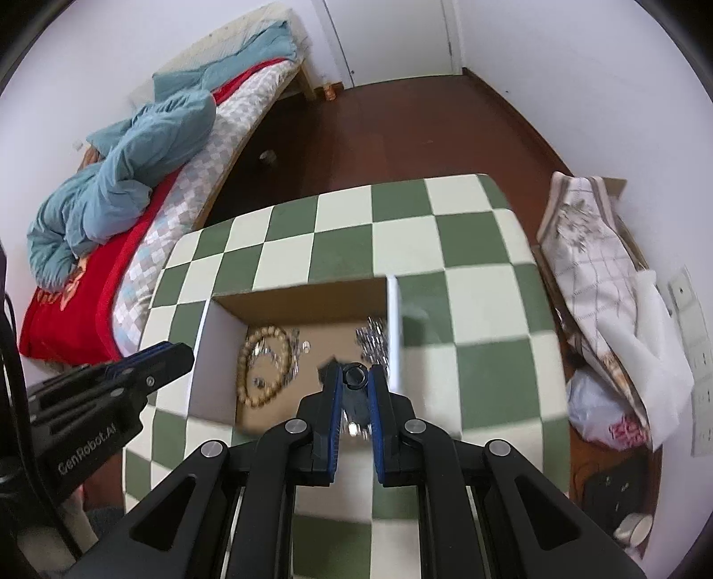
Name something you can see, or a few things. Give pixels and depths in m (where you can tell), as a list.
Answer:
- wooden bead bracelet (250, 379)
- box (214, 351): 0.247 m
- bag (611, 285)

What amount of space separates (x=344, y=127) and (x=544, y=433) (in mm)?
1652

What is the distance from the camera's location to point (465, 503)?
0.044m

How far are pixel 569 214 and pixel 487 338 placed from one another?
0.488 meters

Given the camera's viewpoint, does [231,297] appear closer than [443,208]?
Yes

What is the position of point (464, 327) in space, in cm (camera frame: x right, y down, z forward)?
(10.5, 2.3, 24.8)

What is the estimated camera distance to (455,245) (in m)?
0.291

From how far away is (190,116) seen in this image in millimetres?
465

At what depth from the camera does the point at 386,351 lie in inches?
9.97

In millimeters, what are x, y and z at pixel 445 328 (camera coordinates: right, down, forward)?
(87, 24, 253)

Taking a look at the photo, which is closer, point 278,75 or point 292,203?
point 292,203

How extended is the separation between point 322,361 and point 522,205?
3.180 ft

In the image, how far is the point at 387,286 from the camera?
8.12 inches

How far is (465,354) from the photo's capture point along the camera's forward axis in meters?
0.236

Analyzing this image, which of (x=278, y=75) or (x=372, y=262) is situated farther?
(x=278, y=75)

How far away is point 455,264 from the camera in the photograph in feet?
0.918

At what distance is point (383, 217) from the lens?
336 millimetres

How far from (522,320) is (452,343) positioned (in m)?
0.077
